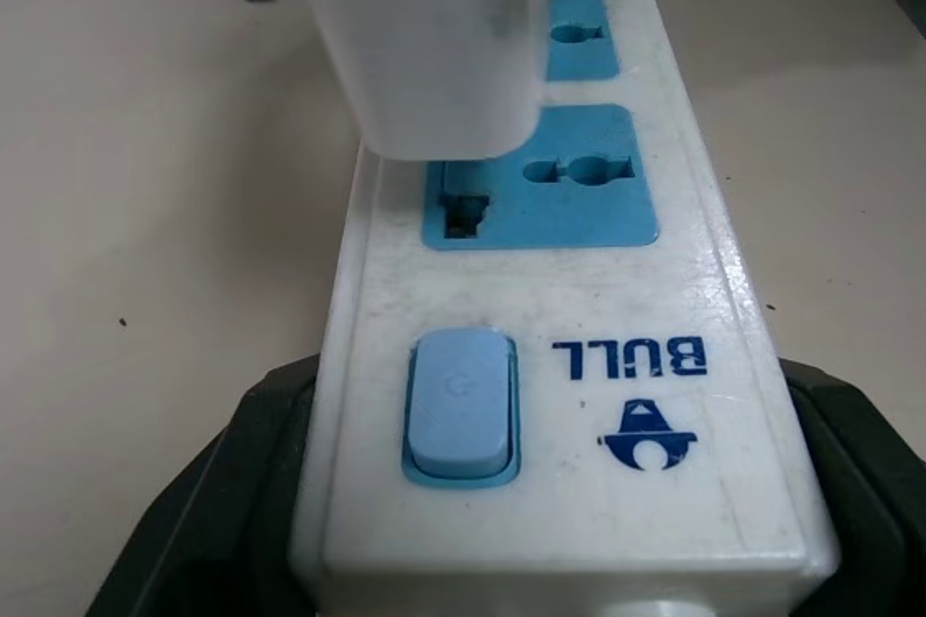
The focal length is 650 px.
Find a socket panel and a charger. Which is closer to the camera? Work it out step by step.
Socket panel: pixel (545, 198), depth ~ 9.3 cm
Charger: pixel (423, 35), depth ~ 6.6 cm
Depths: 6.6 < 9.3
Closer: charger
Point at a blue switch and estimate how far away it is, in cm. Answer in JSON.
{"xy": [459, 405], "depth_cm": 7.1}
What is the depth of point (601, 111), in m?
0.10
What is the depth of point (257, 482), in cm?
6.5
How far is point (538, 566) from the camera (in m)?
0.06
